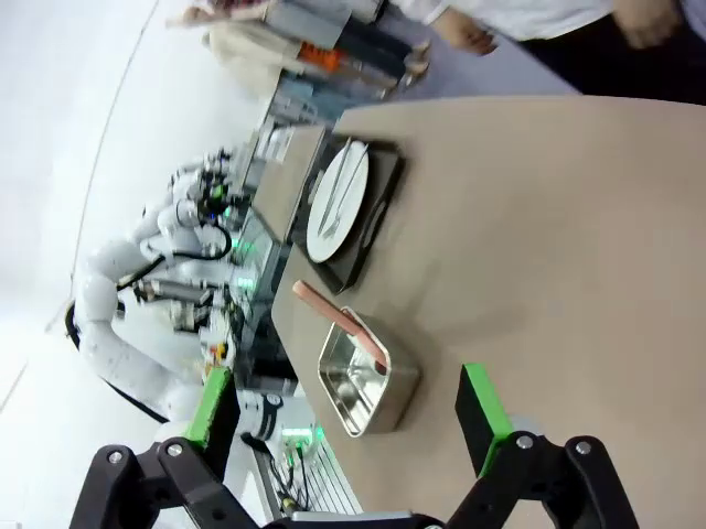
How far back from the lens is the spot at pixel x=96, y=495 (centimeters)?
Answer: Maybe 7 centimeters.
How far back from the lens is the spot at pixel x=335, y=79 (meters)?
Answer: The depth is 2.79 meters.
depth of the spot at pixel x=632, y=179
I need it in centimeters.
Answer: About 29 centimeters.
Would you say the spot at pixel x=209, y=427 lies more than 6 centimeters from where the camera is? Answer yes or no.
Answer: Yes
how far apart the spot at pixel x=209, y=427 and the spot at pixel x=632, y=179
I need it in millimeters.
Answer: I get 364 millimeters.
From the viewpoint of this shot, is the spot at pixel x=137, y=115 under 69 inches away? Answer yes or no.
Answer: No
